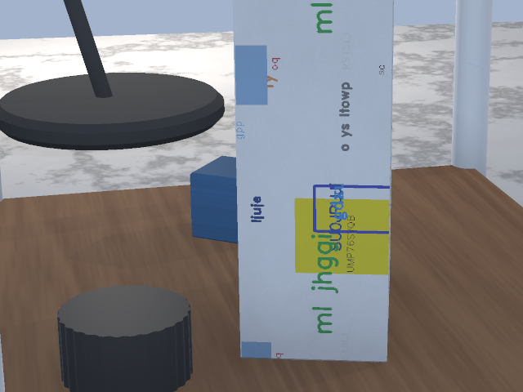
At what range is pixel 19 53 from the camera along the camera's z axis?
116.8 cm

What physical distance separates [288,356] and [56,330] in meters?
0.10

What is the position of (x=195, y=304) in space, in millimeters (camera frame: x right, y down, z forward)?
(-29, 48, 587)

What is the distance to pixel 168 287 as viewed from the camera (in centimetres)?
60.7

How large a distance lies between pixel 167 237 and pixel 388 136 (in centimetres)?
20.4

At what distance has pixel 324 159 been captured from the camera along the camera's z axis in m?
0.50

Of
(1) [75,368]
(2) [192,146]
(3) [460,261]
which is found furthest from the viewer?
(2) [192,146]

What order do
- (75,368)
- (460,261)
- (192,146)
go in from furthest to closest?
(192,146) > (460,261) > (75,368)

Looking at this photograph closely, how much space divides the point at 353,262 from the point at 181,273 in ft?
0.43

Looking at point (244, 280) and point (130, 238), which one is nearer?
point (244, 280)

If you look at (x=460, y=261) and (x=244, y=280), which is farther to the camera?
(x=460, y=261)

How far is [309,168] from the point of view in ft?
1.65

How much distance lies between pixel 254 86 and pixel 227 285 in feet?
0.46

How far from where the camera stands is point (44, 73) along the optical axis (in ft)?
3.57

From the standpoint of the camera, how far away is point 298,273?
1.698 ft

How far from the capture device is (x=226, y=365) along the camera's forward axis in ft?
1.73

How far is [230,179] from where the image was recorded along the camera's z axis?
65.1 cm

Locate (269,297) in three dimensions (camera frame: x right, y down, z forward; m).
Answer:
(0.003, 0.041, 0.522)

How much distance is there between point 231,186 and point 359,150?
16.1 centimetres

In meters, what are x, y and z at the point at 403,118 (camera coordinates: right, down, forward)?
(0.101, -0.056, 0.933)

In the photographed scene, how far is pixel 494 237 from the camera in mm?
664

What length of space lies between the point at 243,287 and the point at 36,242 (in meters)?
0.18
